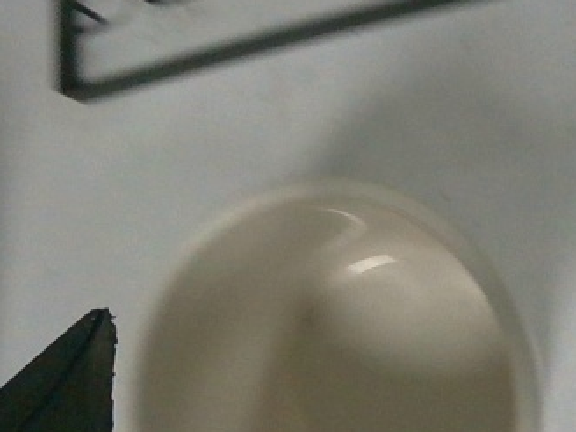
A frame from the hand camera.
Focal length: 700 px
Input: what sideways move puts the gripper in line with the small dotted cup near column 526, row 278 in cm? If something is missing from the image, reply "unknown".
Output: unknown
